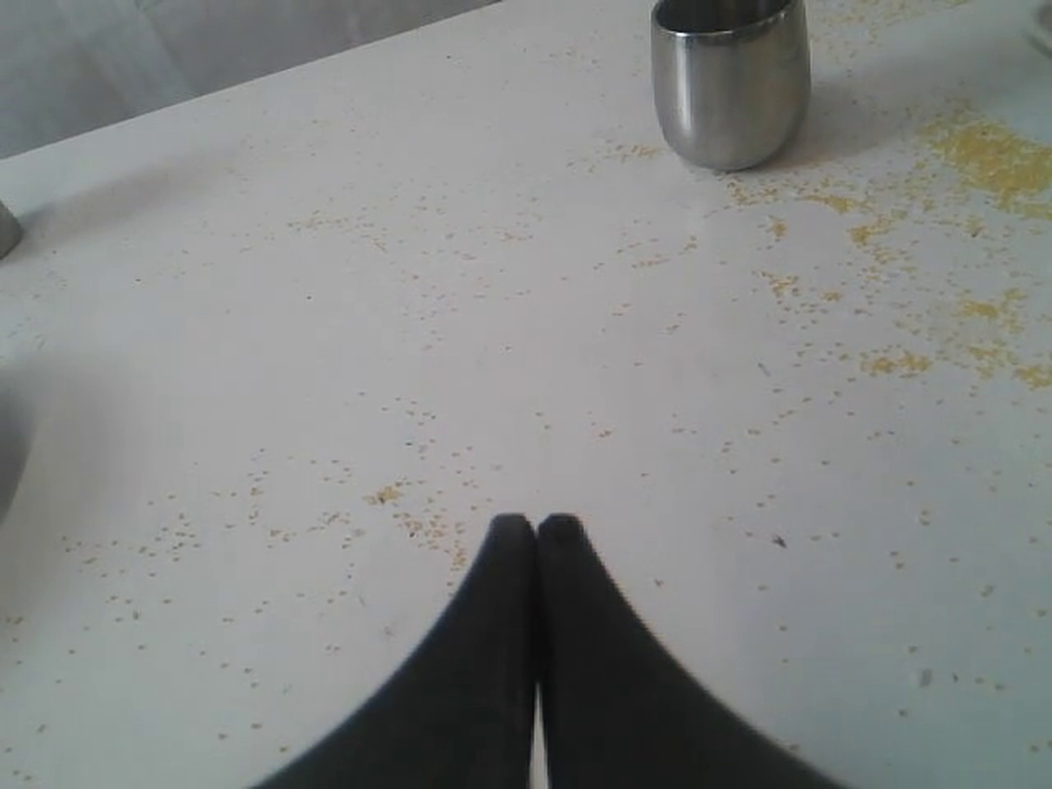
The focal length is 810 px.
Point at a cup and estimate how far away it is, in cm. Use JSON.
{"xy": [732, 58], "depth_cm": 35.7}
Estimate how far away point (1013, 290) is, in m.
0.307
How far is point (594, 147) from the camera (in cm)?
46.1
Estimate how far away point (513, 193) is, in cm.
44.7
